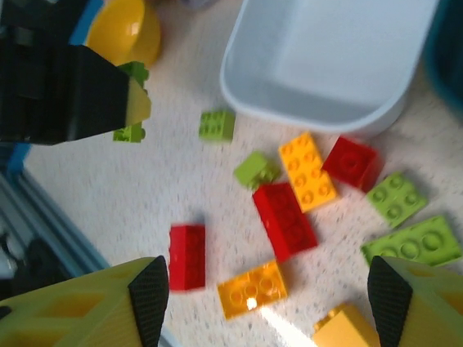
how wide the orange lego at pixel (252, 286) is? In cm, please. Digits only.
3.0

how wide the red lego at pixel (284, 220) is? In cm, please. Digits only.
3.5

Please, the length of the red lego at pixel (284, 220)? In cm, please. Digits only.
6.2

When you look at this picture and think about how far things are from the camera, which would you say is nearer, the red lego at pixel (284, 220) or the yellow bowl at pixel (123, 28)?
red lego

